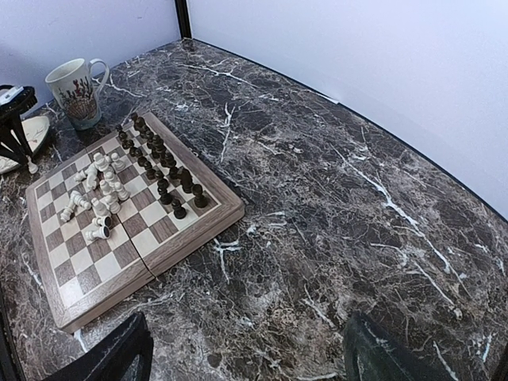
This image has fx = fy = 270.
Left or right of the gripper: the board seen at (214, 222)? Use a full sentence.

In this image, the board seen at (214, 222) sits on the gripper's left.

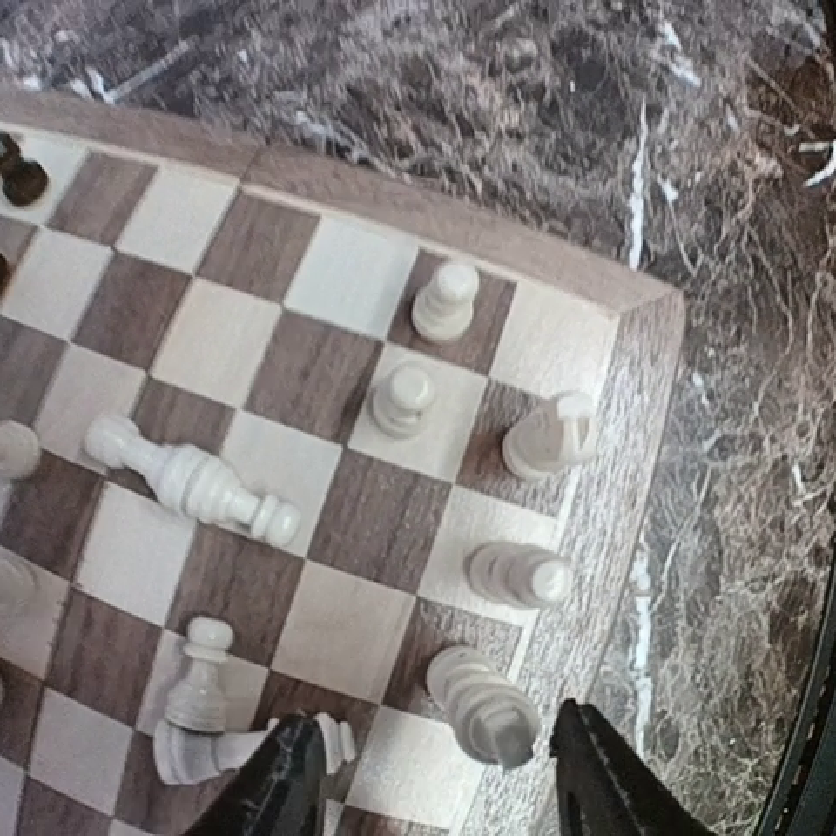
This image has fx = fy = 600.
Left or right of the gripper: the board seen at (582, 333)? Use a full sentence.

In this image, the board seen at (582, 333) sits on the gripper's right.

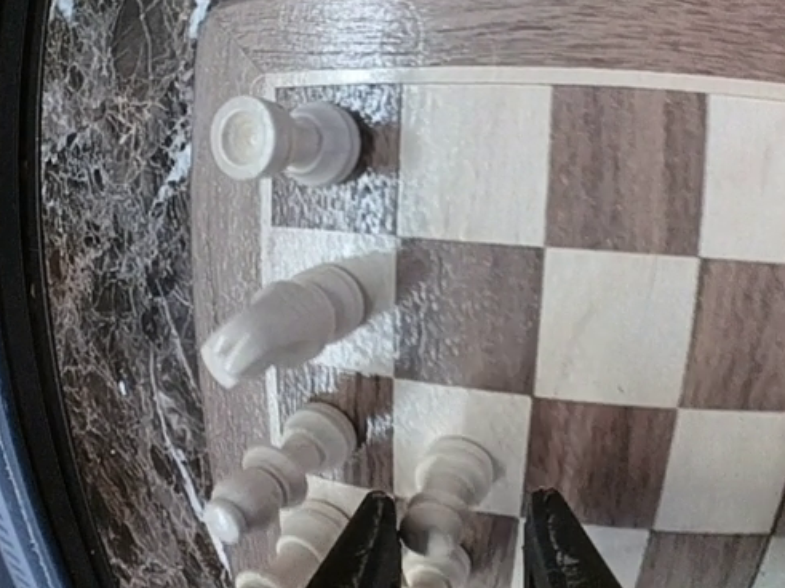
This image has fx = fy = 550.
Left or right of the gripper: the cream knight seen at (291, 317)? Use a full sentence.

In this image, the cream knight seen at (291, 317) sits on the gripper's left.

